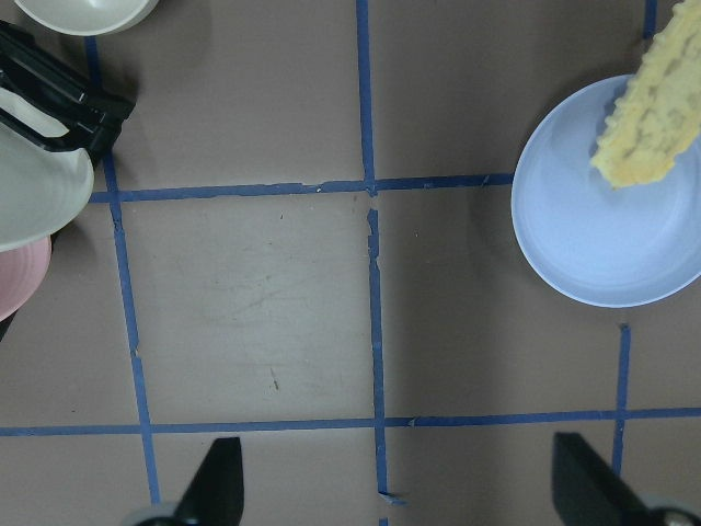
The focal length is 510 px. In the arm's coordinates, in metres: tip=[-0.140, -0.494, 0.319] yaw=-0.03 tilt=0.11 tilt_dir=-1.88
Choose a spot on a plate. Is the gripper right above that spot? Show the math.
Plate: pixel (621, 247)
Going straight down, the gripper lands at: (377, 254)
Error right in the picture ~ 0.224 m
Error up in the picture ~ 0.008 m
Picture right, in the arm's axes = (cos(yaw), sin(yaw)) = (cos(-0.03), sin(-0.03)) = (1.000, -0.030)
Picture up, in the arm's axes = (-sin(yaw), cos(yaw)) = (0.030, 1.000)
Move = error right * picture right + error up * picture up = 0.224 * (1.000, -0.030) + 0.008 * (0.030, 1.000) = (0.224, 0.001) m
Goal = tip + move = (-0.140, -0.494) + (0.224, 0.001) = (0.084, -0.493) m
Length of the move = sqrt(0.224**2 + 0.001**2) = 0.224 m
Lined up (within 0.02 m)? 0.224 >= 0.02, so no
